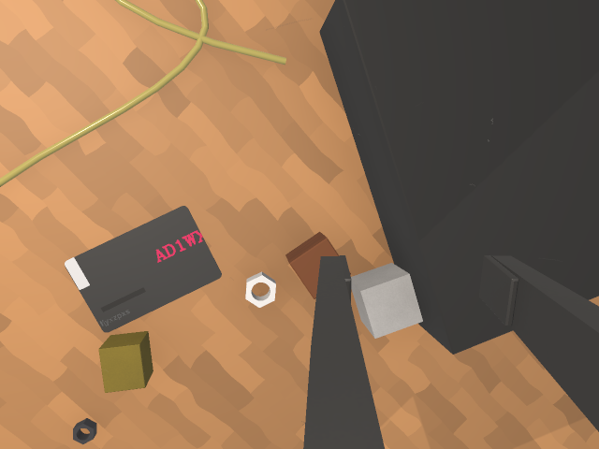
Q1. Is the box at 474,142 or is the nut at 264,298 the farther one from the camera? Tell me briefly.
A1. the nut

Q2. Is the card at 143,268 or is the spot at pixel 391,166 the farther one from the camera? Tell me briefly.
A2. the card at 143,268

Q3. Is the block at 310,260 or is the spot at pixel 372,51 the farther one from the camera? Tell me briefly.
A3. the block at 310,260

Q4. Is the spot at pixel 467,146 or is the spot at pixel 94,266 the farther one from the camera? Tell me briefly.
A4. the spot at pixel 94,266

Q5. Compute the depth of the spot at pixel 383,176 in camera coordinates. Tell me briefly.
A5. Depth: 247 mm.

Q6. Compute the depth of the cube at 386,299 in camera coordinates. Answer in a sentence.
A6. Its depth is about 262 mm.

